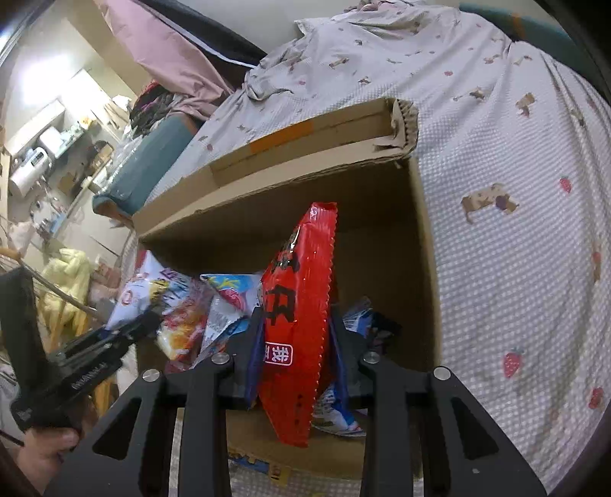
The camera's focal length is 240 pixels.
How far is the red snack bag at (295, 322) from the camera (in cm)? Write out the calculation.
True size ~ 2.8 cm
Edges: (264, 321), (328, 325)
Apparent size = sqrt((328 - 264)**2 + (325 - 321)**2) = 64 px
Depth = focal length * true size / apparent size = 240 * 2.8 / 64 = 10.5 cm
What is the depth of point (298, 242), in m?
0.101
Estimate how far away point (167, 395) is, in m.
0.061
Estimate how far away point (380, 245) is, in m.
0.201
